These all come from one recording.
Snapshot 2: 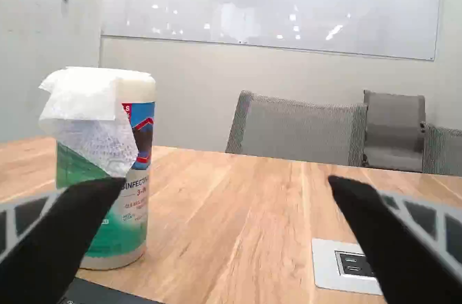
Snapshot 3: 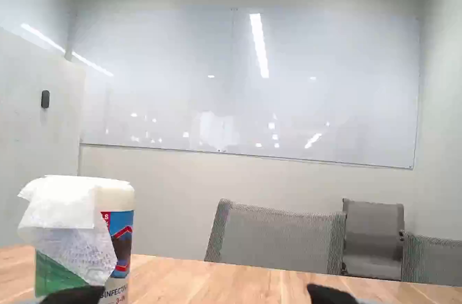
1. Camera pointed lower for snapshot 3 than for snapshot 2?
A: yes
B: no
B
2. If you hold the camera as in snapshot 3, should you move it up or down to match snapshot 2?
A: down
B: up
A
